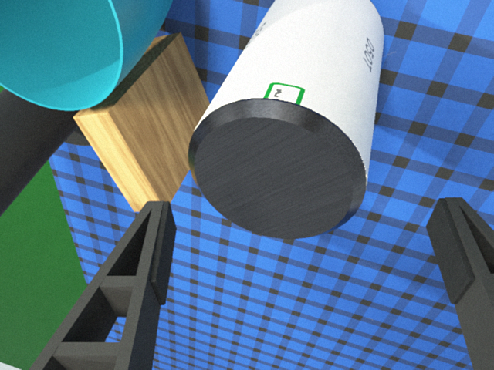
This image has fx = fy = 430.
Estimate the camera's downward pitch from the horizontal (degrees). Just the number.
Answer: 44
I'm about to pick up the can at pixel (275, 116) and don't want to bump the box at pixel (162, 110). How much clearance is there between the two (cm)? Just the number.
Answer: 5
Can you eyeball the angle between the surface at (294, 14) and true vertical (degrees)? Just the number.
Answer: 0
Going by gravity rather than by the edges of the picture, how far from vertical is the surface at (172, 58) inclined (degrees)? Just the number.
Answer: 0
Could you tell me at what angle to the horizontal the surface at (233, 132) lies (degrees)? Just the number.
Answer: 0
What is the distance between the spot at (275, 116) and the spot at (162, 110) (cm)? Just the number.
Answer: 12
